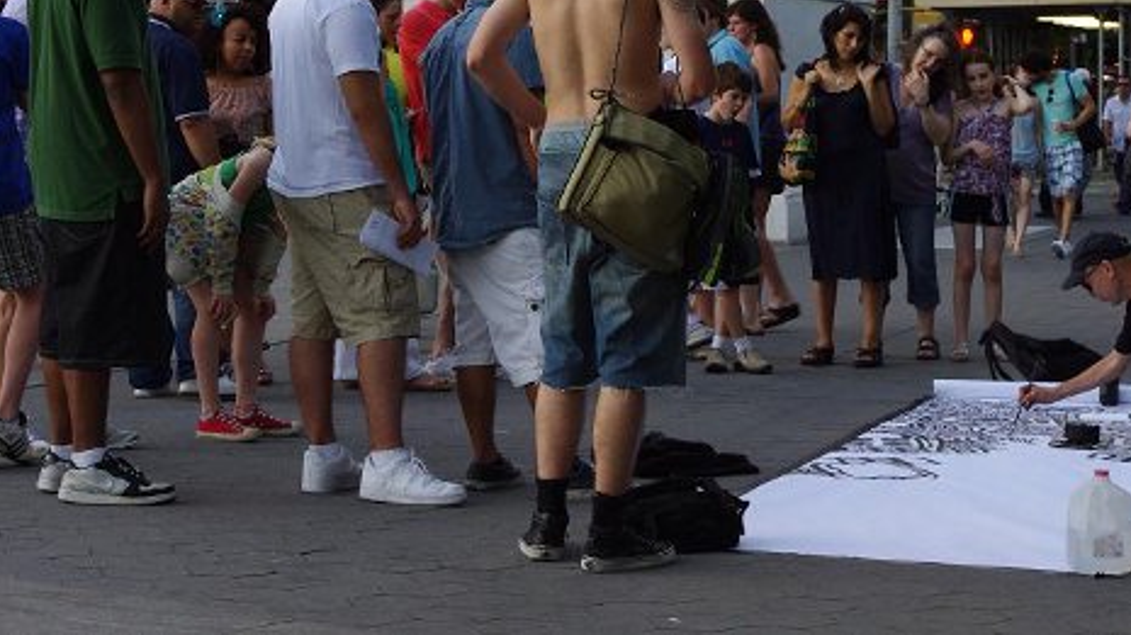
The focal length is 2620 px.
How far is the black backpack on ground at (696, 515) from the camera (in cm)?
783.2
